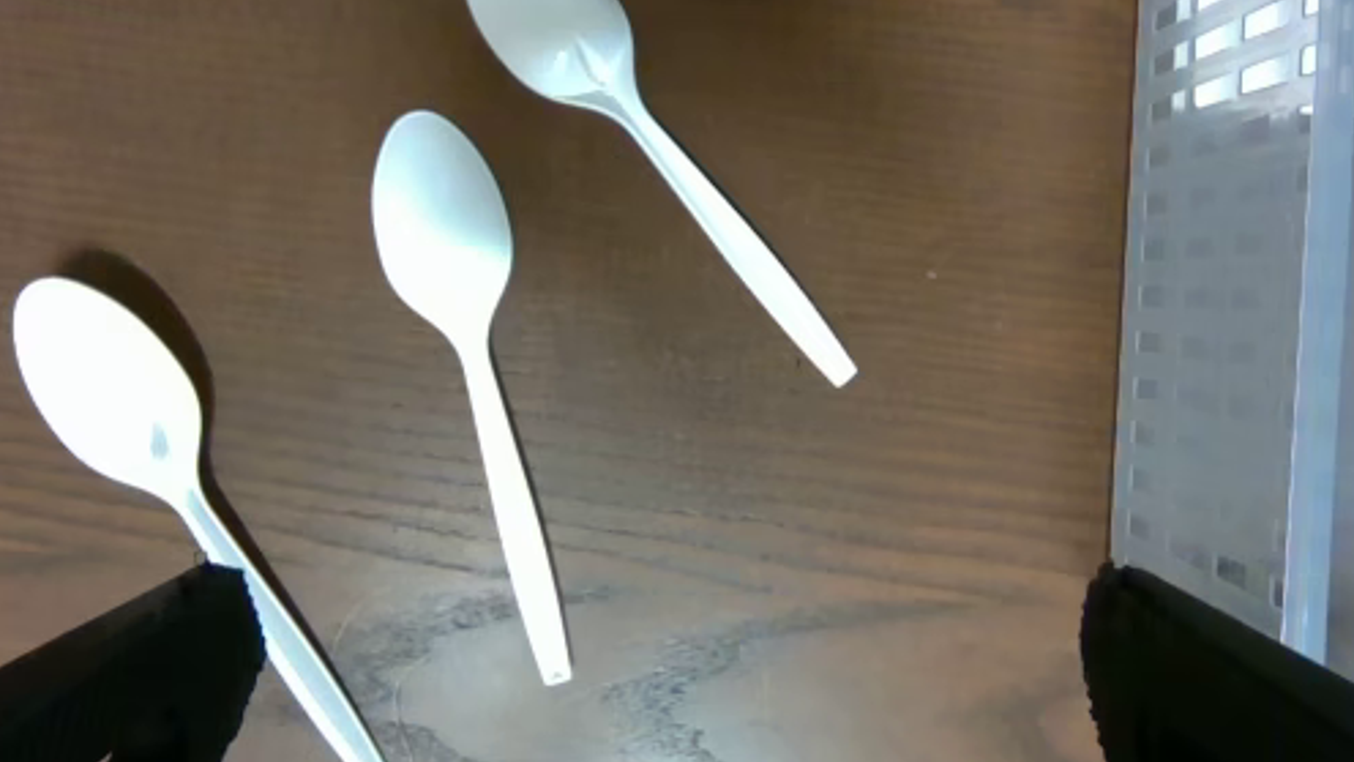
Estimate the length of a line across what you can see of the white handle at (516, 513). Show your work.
True size ≈ 10.2 cm
Edge pixels: (474, 345), (559, 684)
Apparent size = √((559 − 474)² + (684 − 345)²) = 349 px
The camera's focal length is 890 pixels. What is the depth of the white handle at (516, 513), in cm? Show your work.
Distance = focal length × true size / apparent size = 890 × 10.2 / 349 = 26.0 cm
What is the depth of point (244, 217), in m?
0.25
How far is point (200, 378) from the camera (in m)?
0.25
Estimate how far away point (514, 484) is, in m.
0.26
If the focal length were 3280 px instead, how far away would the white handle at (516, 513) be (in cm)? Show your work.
Distance = focal length × true size / apparent size = 3280 × 10.2 / 349 = 95.9 cm
